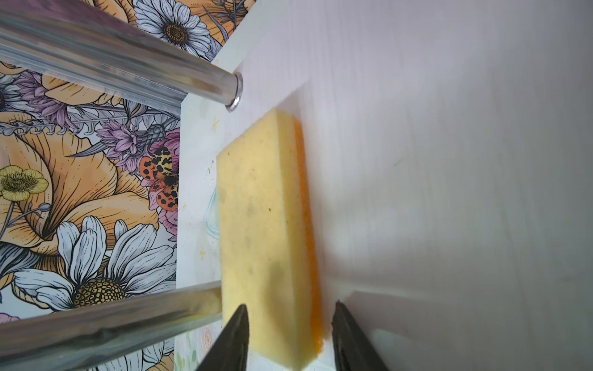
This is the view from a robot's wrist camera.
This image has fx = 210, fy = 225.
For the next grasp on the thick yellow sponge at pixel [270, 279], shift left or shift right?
left
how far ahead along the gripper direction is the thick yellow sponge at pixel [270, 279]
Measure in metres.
about 0.01 metres
